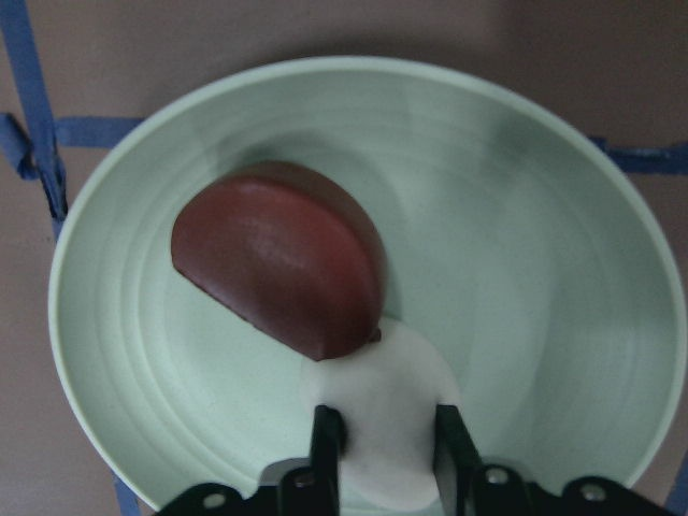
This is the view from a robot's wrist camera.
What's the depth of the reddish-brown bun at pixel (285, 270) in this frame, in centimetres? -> ~12.9 cm
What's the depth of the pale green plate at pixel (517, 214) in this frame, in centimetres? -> ~15.1 cm
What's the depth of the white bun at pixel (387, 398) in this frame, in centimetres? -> ~15.1 cm
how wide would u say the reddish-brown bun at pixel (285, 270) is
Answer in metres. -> ~0.058 m
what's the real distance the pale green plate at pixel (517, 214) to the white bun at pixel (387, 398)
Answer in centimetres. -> ~6.8 cm
